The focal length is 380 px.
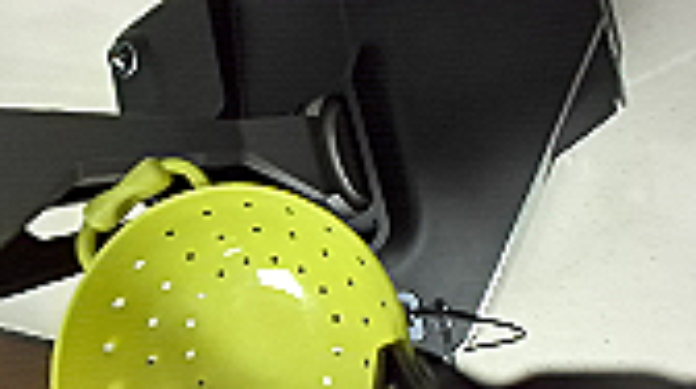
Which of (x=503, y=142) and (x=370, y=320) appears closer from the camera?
(x=370, y=320)

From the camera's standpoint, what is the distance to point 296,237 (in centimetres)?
15.9

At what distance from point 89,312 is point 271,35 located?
0.45 m

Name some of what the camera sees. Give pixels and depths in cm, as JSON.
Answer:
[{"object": "yellow-green colander", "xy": [229, 304], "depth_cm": 16.3}]

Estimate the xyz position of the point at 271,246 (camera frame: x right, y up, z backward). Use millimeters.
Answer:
(-33, -23, -162)

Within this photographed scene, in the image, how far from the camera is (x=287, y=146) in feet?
1.09

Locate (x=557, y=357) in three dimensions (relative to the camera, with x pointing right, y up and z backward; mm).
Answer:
(365, -285, -649)

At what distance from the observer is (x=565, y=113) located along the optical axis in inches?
13.08

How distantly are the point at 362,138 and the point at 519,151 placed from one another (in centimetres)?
14.7

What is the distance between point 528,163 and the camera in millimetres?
345

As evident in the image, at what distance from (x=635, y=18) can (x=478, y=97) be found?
392 millimetres

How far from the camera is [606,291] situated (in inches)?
23.84

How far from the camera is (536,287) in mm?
645

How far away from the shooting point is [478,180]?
14.20 inches

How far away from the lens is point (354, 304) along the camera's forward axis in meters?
0.16

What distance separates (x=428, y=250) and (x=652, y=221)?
442 mm

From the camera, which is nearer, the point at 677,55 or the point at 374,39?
the point at 374,39

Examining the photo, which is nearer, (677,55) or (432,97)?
(432,97)
